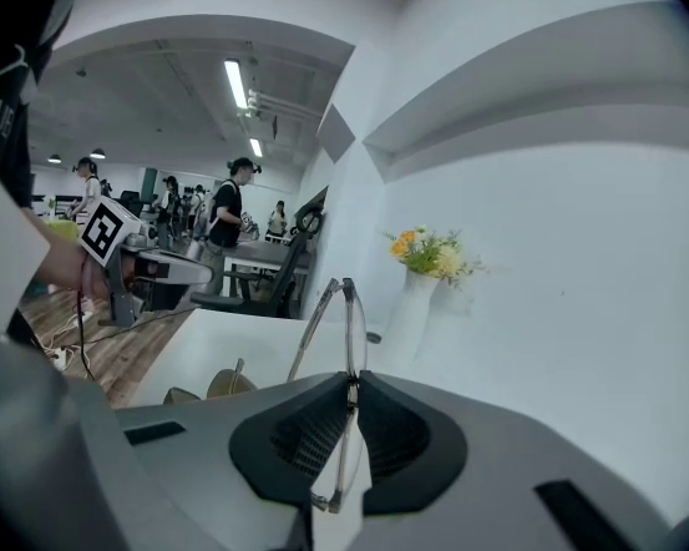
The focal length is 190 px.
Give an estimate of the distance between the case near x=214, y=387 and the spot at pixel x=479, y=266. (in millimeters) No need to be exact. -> 537 millimetres
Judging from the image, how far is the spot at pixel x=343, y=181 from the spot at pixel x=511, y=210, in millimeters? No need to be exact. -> 691 millimetres
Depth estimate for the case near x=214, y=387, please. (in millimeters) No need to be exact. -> 211 millimetres
